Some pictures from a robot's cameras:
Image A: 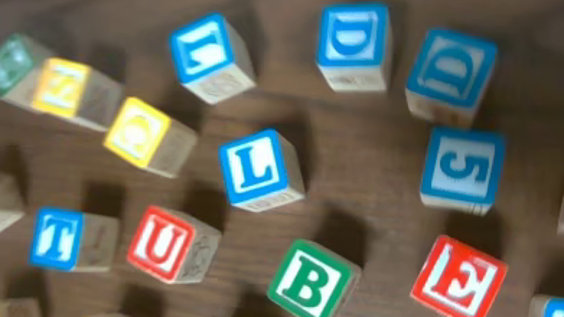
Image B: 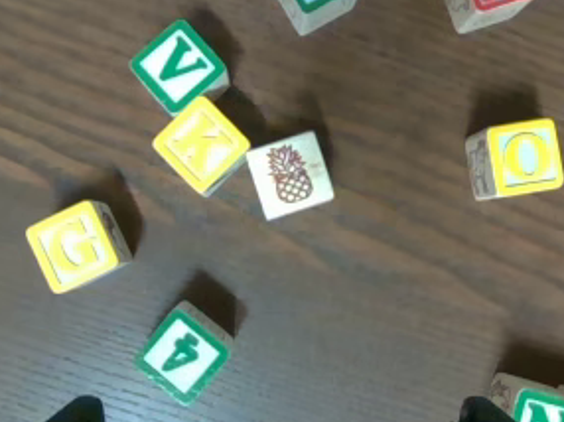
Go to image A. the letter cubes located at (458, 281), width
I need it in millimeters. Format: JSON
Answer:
{"value_mm": 30}
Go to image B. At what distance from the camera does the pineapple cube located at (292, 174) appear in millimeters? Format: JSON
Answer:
{"value_mm": 266}
